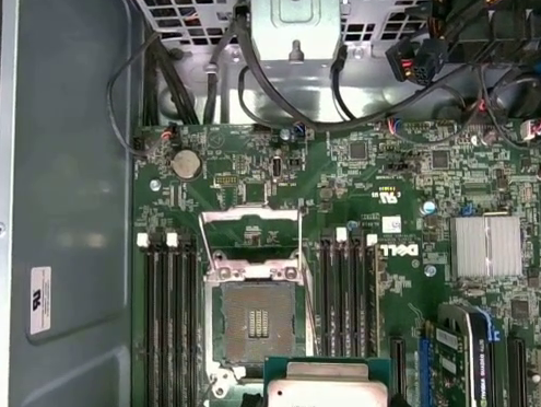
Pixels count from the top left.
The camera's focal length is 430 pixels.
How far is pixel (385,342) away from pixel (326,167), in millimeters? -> 129
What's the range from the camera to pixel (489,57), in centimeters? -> 26.3
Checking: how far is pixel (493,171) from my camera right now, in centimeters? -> 30.5
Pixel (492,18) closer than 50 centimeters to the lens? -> Yep.
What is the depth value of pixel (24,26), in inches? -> 7.4
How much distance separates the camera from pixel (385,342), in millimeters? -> 294
